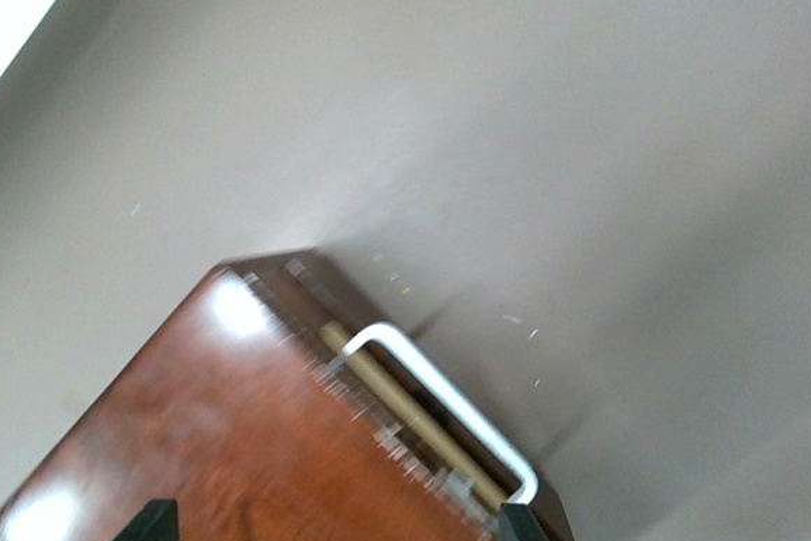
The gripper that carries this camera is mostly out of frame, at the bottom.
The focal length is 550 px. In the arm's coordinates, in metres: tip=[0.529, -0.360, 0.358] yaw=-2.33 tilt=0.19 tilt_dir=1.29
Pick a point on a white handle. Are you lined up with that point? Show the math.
White handle: at (387, 335)
Going straight down, the gripper lands at: (411, 347)
Offset right in the picture ≈ -0.016 m
Offset up in the picture ≈ 0.008 m
Picture right, in the arm's axes = (cos(yaw), sin(yaw)) = (cos(-2.33), sin(-2.33)) = (-0.688, -0.725)
Picture up, in the arm's axes = (-sin(yaw), cos(yaw)) = (0.725, -0.688)
Move = offset right × picture right + offset up × picture up = -0.016 × (-0.688, -0.725) + 0.008 × (0.725, -0.688) = (0.017, 0.006) m
New position = tip + move = (0.529, -0.360) + (0.017, 0.006) = (0.546, -0.354) m
Distance to move = √(0.017² + 0.006²) = 0.018 m
Lined up (within 0.02 m)? 0.018 < 0.02, so yes
